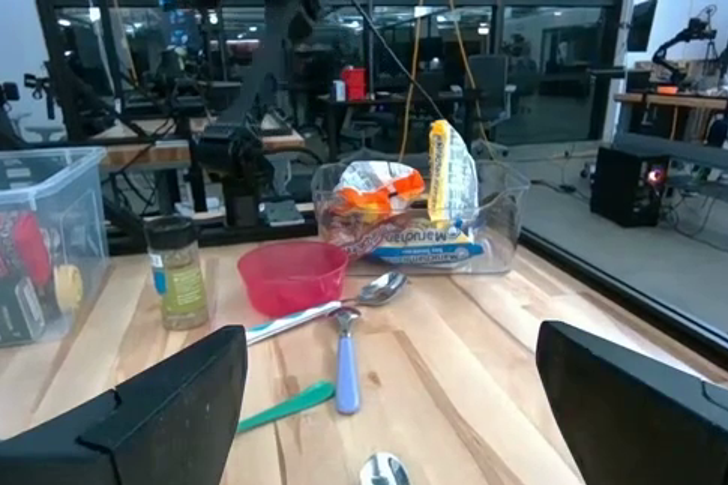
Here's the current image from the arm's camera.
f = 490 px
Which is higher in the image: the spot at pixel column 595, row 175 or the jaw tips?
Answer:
The spot at pixel column 595, row 175.
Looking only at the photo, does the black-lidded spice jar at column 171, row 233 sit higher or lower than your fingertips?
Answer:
Higher.
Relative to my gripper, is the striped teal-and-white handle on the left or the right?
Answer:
Left.
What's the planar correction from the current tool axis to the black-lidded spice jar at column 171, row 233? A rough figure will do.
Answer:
Left by 18 cm, then down by 7 cm.
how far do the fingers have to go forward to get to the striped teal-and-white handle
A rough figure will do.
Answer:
31 cm.
